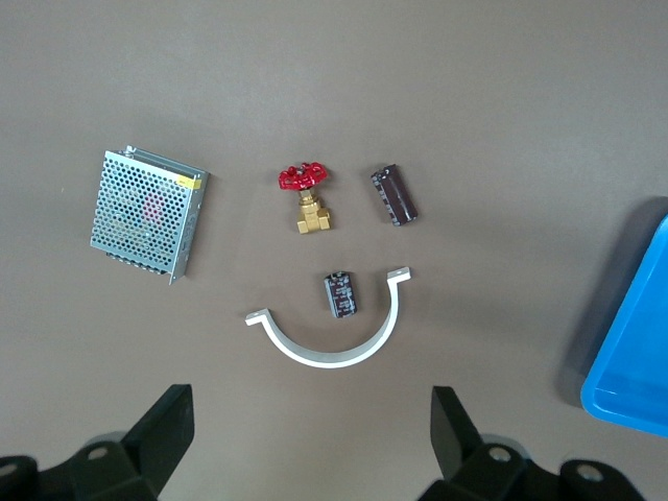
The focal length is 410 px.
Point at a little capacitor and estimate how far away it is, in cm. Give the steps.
Pixel: (341, 292)
Edges: (336, 273), (345, 316)
Span in the image = sqrt((345 - 336)^2 + (316 - 273)^2) = 44 px
True span ≈ 5.0 cm
Depth = focal length * true span / span in the image = 410 * 5.0 / 44 = 46.6 cm
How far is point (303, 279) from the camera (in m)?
0.48
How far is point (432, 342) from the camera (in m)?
0.49
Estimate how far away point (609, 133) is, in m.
0.42
